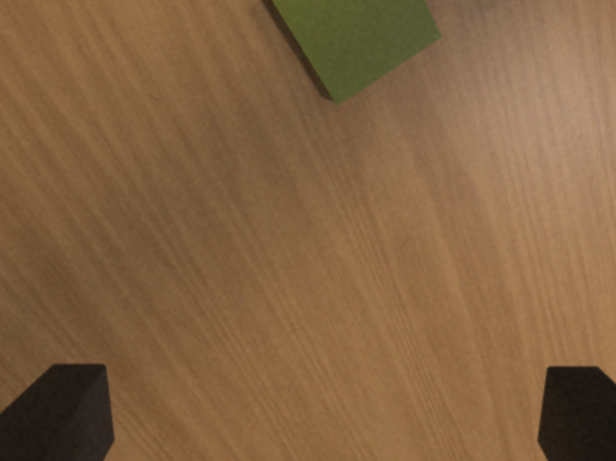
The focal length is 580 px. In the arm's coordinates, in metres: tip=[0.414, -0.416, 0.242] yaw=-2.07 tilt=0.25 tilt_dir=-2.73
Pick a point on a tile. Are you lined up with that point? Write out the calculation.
Tile: at (357, 11)
Where the gripper would land: (245, 98)
Offset right in the picture ≈ 0.059 m
Offset up in the picture ≈ 0.046 m
Picture right, in the arm's axes = (cos(yaw), sin(yaw)) = (cos(-2.07), sin(-2.07)) = (-0.479, -0.878)
Picture up, in the arm's axes = (-sin(yaw), cos(yaw)) = (0.878, -0.479)
Move = offset right * picture right + offset up * picture up = 0.059 * (-0.479, -0.878) + 0.046 * (0.878, -0.479) = (0.012, -0.074) m
Goal = tip + move = (0.414, -0.416) + (0.012, -0.074) = (0.426, -0.490) m
Length of the move = sqrt(0.012^2 + (-0.074)^2) = 0.075 m
Lined up (within 0.02 m)? 0.075 >= 0.02, so no
